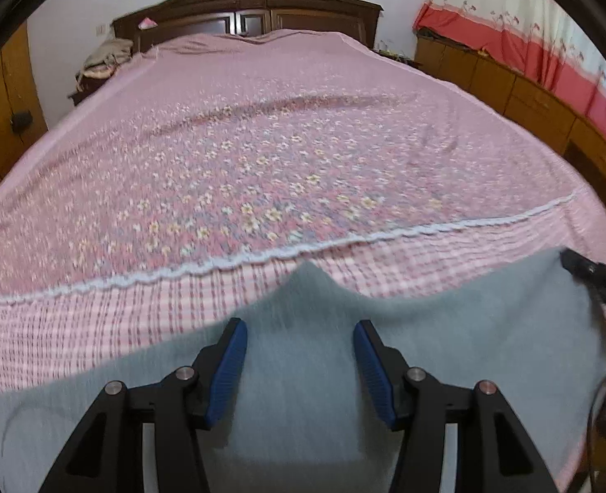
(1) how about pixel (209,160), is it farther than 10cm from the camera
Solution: Yes.
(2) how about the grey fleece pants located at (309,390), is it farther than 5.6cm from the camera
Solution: Yes.
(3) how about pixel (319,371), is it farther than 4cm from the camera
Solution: Yes.
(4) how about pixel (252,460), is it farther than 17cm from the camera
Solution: No.
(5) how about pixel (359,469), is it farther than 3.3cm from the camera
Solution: Yes.
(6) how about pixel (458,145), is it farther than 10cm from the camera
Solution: Yes.
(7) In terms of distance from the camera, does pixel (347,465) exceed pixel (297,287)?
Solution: No.
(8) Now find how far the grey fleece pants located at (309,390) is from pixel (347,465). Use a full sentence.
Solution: Pixel (347,465) and the grey fleece pants located at (309,390) are 4cm apart.
